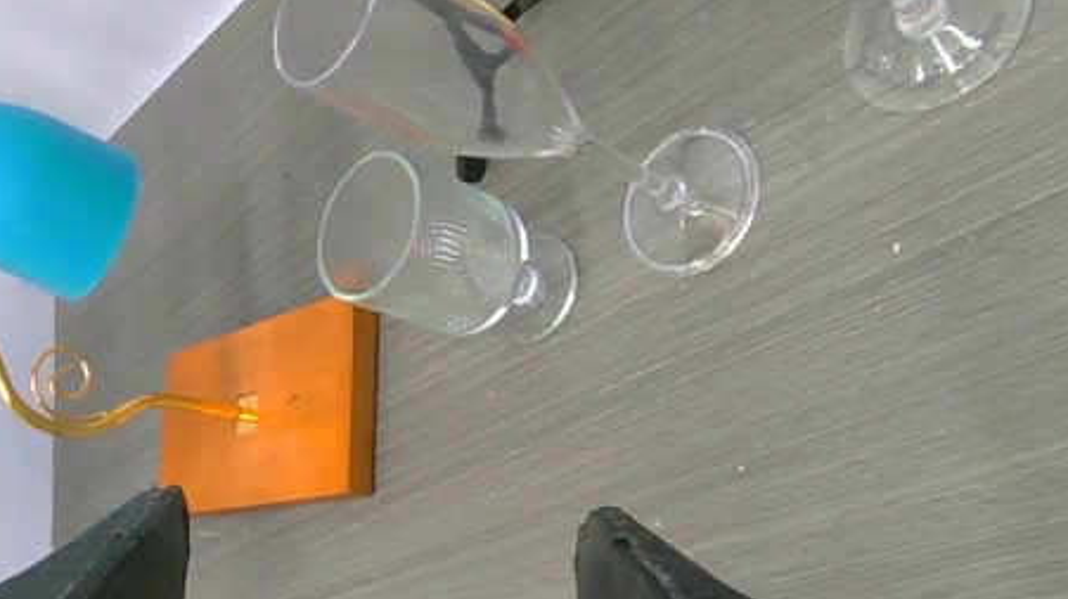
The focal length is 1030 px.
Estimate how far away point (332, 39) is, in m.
0.33
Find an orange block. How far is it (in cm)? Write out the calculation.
Location: (290, 368)
Edge pixels: (268, 320), (268, 505)
Size in pixels = 505 - 320 = 185 px
Actual size: about 11.8 cm
Depth = focal length * actual size / size in pixels = 1030 * 11.8 / 185 = 65.7 cm
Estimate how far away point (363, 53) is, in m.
0.31
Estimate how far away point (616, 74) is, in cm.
50.1
